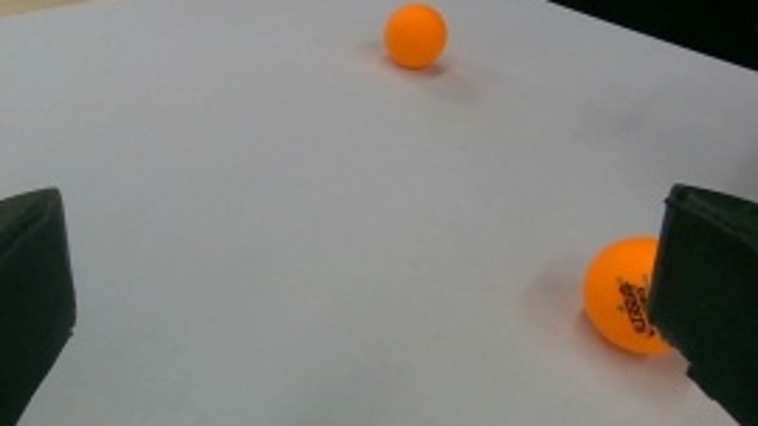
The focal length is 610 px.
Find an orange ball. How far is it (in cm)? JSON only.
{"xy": [621, 266], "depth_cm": 20.6}
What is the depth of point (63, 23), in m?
0.392
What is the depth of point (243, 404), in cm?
18.5
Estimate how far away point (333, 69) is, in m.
0.386
